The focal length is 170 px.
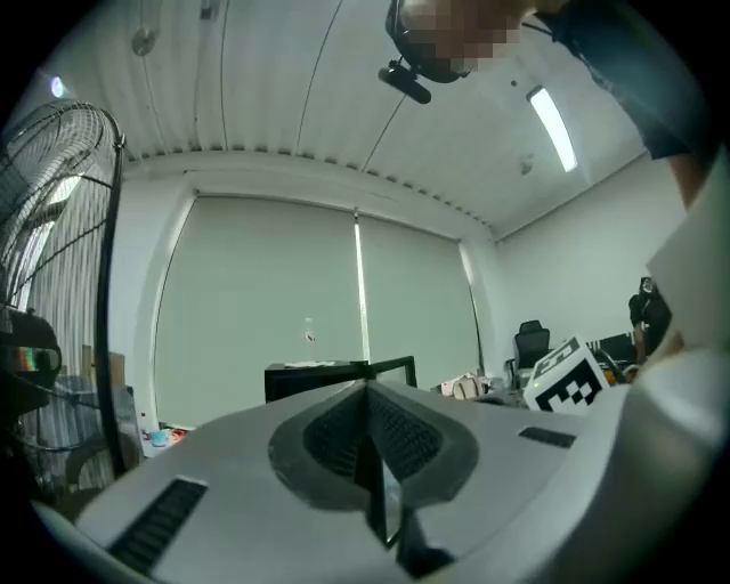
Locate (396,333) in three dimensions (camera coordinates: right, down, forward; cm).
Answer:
(33.6, 42.0, 174.5)

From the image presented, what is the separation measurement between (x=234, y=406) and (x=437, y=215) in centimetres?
320.2

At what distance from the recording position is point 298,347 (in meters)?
1.362

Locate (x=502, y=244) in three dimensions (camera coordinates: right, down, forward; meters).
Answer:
(2.707, -0.954, 2.773)

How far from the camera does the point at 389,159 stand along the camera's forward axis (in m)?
1.673

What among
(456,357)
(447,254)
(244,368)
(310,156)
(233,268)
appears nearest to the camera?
(244,368)

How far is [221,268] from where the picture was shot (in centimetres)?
128.3

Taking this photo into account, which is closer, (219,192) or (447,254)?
(219,192)

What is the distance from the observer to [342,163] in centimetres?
171.7

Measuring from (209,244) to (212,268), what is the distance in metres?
0.268

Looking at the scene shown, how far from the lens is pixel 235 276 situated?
4.322 ft

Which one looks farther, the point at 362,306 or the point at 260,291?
the point at 362,306

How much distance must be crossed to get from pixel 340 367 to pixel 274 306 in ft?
3.223

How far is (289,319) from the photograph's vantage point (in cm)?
139.9

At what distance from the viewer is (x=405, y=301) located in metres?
1.901

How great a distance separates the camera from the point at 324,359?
1.411 meters

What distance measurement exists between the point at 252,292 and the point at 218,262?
1.486 feet

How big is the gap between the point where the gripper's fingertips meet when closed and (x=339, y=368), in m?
0.648

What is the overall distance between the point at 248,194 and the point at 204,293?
114.7 cm

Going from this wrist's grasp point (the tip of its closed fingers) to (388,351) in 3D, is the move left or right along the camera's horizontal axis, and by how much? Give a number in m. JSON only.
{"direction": "right", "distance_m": 0.234}

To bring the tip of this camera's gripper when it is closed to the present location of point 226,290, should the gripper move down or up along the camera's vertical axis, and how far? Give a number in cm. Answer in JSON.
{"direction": "up", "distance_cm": 7.9}

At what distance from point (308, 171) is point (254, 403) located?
2269 mm

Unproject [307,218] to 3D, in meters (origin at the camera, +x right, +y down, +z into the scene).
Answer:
(-0.617, -0.819, 1.744)

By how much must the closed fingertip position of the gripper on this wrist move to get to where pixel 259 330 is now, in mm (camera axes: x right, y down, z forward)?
(-871, 253, 1172)

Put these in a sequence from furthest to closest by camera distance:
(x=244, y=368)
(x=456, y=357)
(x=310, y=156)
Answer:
(x=456, y=357) > (x=310, y=156) > (x=244, y=368)

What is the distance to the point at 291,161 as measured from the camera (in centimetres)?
153.1
